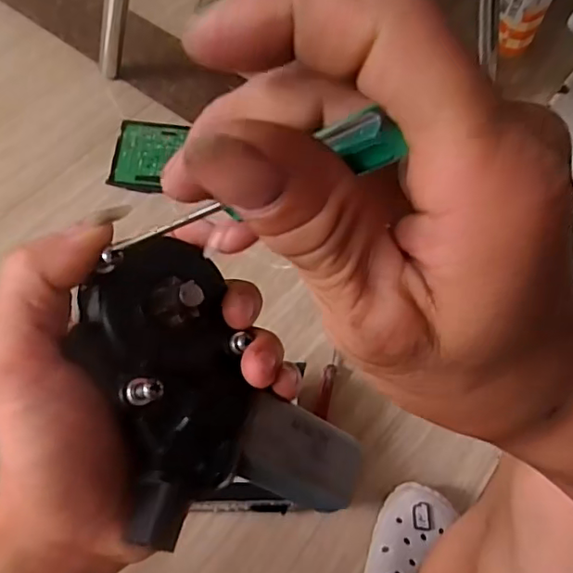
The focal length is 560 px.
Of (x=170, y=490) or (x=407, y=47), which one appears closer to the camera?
(x=407, y=47)

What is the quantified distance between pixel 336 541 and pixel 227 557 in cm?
13.0

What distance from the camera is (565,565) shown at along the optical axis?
0.887 feet

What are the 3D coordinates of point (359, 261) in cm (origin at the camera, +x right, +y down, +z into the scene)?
(1.6, -0.5, 12.1)

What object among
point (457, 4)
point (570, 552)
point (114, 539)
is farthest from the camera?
point (457, 4)

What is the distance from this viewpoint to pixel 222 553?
659 millimetres

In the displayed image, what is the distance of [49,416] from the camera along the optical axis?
0.186m

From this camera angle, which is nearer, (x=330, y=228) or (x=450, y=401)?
(x=330, y=228)

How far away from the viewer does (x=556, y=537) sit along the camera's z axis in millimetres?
273

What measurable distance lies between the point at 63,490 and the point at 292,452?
0.088 meters

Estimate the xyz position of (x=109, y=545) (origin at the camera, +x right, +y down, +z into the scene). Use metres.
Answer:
(-0.065, 0.095, 0.205)

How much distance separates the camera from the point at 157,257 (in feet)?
0.701

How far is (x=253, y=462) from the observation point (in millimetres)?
220

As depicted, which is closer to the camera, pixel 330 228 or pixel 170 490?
pixel 330 228

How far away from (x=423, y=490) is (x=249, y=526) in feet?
0.696

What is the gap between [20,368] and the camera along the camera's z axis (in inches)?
7.29

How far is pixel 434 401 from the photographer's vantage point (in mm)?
137

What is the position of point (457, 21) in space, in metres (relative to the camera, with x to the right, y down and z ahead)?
(0.343, -0.530, 1.115)

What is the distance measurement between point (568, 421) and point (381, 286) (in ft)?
0.242

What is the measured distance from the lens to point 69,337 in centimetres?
19.7

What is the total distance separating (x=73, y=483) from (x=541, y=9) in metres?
1.046

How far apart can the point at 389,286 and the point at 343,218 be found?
0.020 metres

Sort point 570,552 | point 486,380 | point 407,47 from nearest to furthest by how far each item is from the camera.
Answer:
point 407,47
point 486,380
point 570,552
